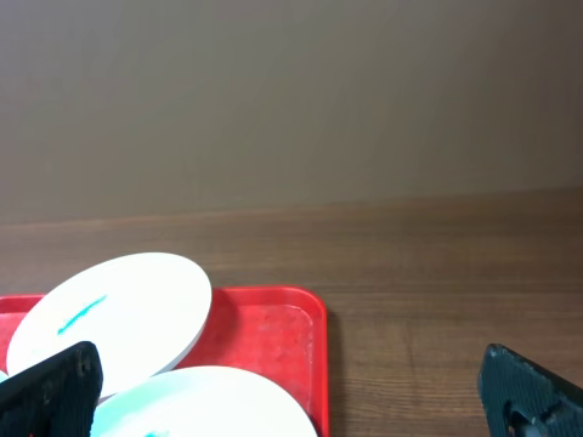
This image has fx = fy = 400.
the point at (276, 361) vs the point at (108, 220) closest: The point at (276, 361)
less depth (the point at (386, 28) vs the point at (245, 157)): The point at (386, 28)
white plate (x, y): (113, 318)
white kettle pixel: White kettle not found
